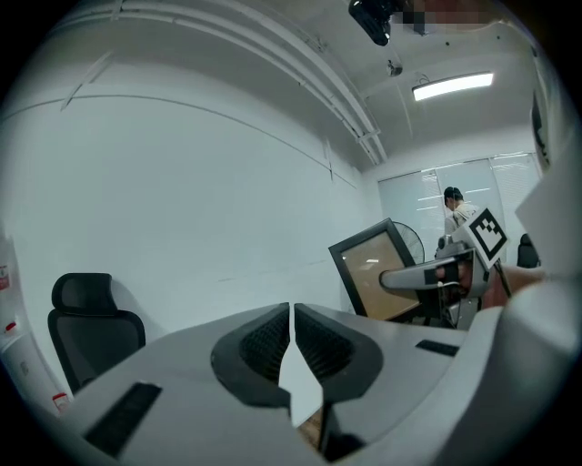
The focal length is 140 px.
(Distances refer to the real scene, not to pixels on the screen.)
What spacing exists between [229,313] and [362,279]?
744mm

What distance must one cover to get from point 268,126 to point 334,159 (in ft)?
3.77

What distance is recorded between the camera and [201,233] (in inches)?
24.37

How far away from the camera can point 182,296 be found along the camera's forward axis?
51.3 centimetres

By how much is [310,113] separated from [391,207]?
86.44 inches

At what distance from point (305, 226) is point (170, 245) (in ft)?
3.10

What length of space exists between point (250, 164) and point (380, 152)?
2.48 metres

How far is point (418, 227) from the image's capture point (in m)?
1.96

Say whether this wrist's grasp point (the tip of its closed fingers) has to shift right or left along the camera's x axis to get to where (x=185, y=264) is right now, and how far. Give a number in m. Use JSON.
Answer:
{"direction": "left", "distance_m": 0.512}

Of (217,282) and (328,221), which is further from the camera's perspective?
(328,221)

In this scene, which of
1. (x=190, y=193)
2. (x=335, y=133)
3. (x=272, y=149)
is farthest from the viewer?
(x=335, y=133)

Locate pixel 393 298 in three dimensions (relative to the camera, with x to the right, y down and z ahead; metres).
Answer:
(0.147, 0.094, 0.161)

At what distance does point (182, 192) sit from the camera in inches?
22.19

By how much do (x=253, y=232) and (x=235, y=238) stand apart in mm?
117

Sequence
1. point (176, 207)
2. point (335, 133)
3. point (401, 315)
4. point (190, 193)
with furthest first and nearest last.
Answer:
point (335, 133), point (190, 193), point (176, 207), point (401, 315)

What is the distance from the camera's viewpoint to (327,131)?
1.89 metres

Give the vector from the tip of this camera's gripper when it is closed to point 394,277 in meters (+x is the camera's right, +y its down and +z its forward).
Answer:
(0.131, 0.006, 0.045)

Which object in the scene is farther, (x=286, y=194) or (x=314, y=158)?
(x=314, y=158)

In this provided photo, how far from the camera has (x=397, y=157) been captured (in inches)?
85.28

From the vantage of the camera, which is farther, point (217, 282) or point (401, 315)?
point (217, 282)

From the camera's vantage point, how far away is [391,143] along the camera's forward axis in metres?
2.23

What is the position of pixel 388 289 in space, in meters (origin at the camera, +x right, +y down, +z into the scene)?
(0.136, 0.080, 0.161)

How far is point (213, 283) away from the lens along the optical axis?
24.67 inches

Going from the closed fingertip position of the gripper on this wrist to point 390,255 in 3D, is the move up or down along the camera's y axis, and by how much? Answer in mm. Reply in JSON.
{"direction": "up", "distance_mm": 20}

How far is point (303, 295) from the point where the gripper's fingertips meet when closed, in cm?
104.6

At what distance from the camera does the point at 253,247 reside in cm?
81.5

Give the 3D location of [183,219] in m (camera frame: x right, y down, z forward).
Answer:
(-0.522, -0.065, 0.562)
